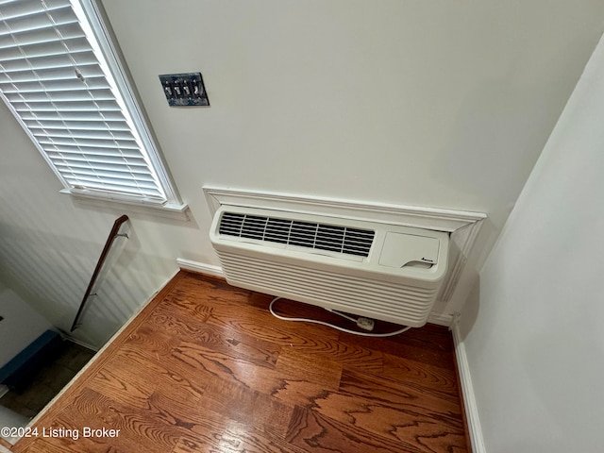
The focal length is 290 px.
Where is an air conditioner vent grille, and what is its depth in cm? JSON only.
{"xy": [298, 233], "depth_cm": 127.7}
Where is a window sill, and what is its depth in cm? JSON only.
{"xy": [131, 206], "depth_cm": 171.3}
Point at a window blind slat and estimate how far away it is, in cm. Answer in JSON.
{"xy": [61, 96], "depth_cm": 135.8}
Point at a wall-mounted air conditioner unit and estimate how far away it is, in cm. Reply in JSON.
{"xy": [333, 261], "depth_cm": 119.6}
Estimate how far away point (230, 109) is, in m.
1.172
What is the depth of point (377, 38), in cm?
91.3
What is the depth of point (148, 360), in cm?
148.2
